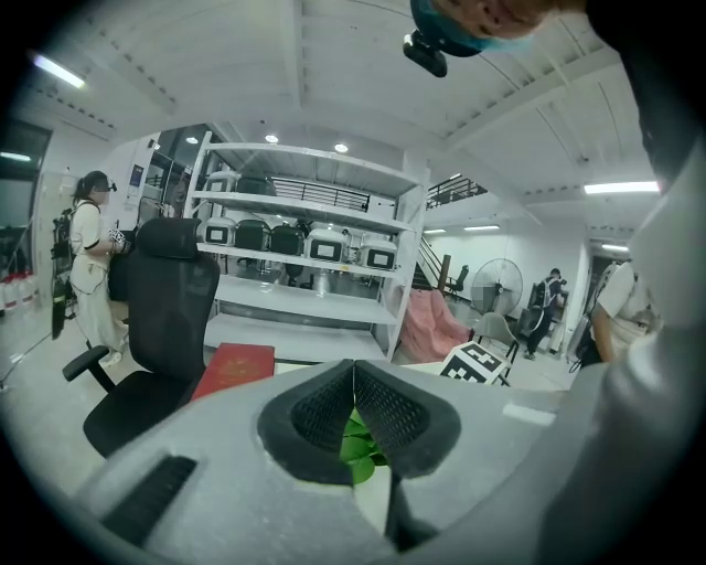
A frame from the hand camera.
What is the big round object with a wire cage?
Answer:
A large fan
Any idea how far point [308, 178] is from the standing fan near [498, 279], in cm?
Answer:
268 cm
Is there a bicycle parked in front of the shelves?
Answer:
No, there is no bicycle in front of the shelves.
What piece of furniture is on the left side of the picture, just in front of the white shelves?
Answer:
It is a black office chair with a headrest.
